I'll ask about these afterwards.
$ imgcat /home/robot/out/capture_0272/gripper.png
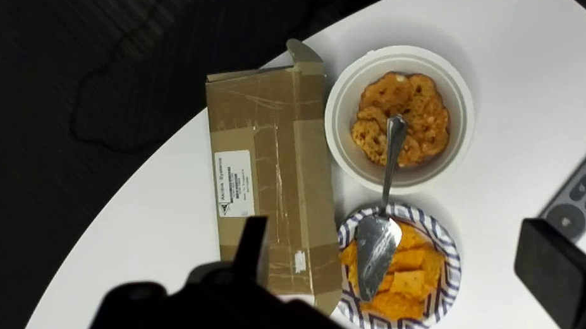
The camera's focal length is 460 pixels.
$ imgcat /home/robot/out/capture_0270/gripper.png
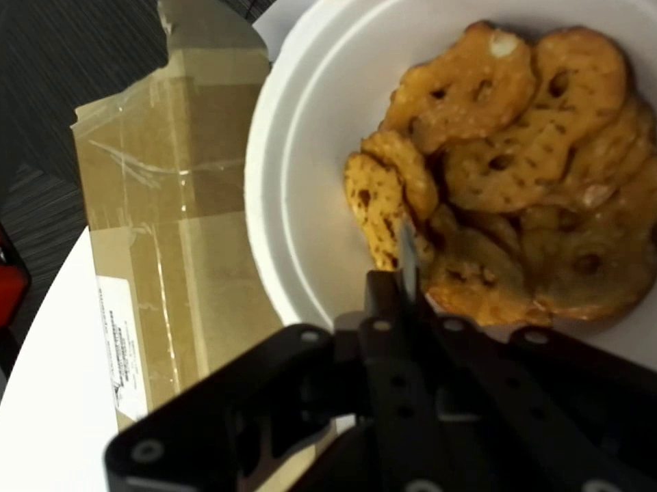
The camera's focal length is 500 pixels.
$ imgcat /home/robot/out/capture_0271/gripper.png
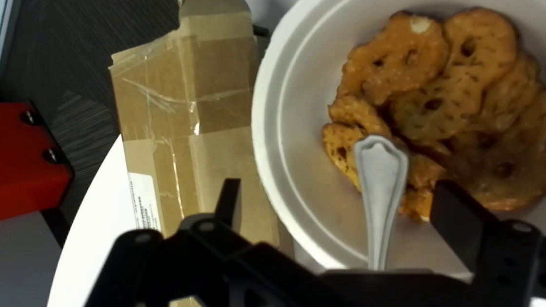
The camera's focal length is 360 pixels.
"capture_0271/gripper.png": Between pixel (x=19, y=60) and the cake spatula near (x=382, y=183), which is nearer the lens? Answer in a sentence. It looks like the cake spatula near (x=382, y=183) is nearer.
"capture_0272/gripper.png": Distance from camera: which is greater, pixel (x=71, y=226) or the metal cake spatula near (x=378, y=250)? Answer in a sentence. It would be pixel (x=71, y=226).
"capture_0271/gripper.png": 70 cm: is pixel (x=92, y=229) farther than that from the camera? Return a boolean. false
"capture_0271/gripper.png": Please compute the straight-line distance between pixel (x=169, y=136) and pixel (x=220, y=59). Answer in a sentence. I'd say 5.9 cm.
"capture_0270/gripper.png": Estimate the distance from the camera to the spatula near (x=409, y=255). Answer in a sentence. It's about 15.1 cm away.
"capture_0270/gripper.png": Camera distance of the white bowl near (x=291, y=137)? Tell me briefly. Around 17.9 cm.
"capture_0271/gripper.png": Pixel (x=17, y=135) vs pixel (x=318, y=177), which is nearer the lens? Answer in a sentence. The closer one is pixel (x=318, y=177).
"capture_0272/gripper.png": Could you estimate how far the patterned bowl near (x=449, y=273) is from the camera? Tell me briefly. 50.9 cm or so.
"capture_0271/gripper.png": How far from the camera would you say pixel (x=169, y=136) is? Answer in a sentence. It's about 21.8 cm away.
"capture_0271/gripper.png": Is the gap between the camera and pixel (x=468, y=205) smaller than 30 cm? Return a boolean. true
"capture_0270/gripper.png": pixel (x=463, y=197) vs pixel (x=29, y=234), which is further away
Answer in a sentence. The more distant is pixel (x=29, y=234).
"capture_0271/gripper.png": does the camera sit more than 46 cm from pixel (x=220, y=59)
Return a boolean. false
